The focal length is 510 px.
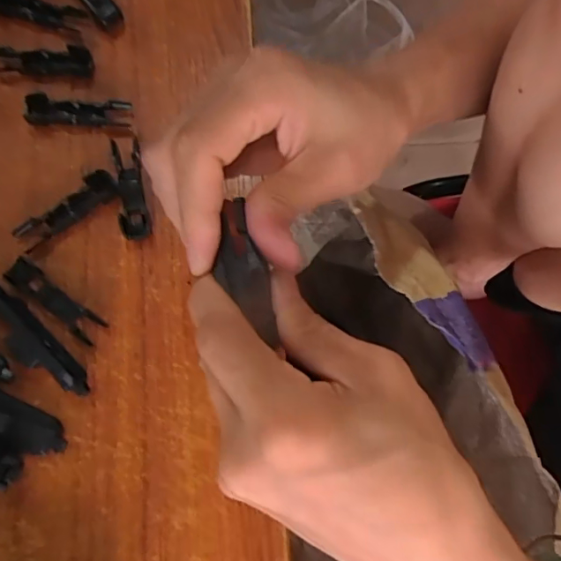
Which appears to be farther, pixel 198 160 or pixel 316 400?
pixel 198 160

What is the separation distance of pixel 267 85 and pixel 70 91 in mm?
165

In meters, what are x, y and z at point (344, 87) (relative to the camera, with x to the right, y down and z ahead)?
(0.023, -0.070, 0.187)

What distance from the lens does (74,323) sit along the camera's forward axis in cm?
25.0

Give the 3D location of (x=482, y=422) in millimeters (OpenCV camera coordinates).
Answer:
(135, 96, 343)

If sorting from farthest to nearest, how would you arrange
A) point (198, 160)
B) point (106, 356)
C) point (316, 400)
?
point (106, 356) > point (198, 160) > point (316, 400)

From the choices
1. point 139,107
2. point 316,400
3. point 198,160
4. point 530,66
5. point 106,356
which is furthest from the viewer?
point 139,107

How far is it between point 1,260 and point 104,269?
53 mm

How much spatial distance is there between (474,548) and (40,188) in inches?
9.97

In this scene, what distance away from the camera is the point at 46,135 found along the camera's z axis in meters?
0.277

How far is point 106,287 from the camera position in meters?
0.259

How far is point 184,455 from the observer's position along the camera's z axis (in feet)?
0.782

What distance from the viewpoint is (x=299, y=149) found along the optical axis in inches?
7.53

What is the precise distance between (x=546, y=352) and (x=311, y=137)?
0.977ft

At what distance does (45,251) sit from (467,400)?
0.285m

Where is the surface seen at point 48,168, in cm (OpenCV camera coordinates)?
(-12.4, -6.0, 27.2)

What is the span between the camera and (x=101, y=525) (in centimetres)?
23.2

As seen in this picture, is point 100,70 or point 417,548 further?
point 100,70

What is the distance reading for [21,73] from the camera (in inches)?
11.20

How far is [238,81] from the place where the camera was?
0.172m

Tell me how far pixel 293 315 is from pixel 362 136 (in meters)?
0.073

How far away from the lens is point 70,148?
0.276 meters

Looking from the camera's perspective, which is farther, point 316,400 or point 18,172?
point 18,172
